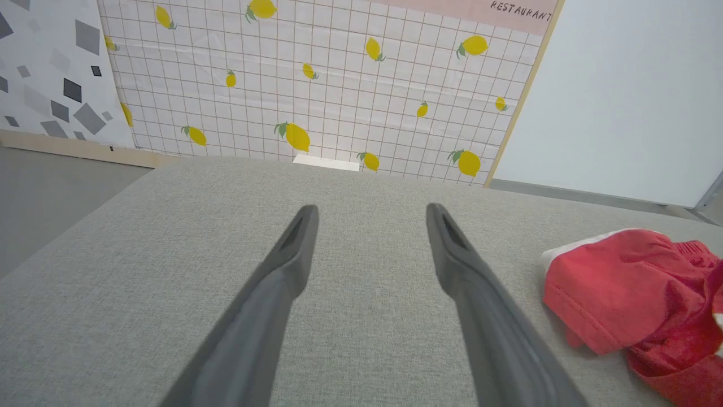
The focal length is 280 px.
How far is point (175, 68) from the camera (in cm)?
84.6
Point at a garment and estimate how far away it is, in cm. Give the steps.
Pixel: (632, 282)
Endpoints: (633, 228), (633, 371)
Apparent size = 371 - 228 = 143 px
Physical size ≈ 12.0 cm
Distance = focal length * physical size / apparent size = 280 * 12.0 / 143 = 23.5 cm
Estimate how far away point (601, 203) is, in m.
1.246
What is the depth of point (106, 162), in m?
1.048
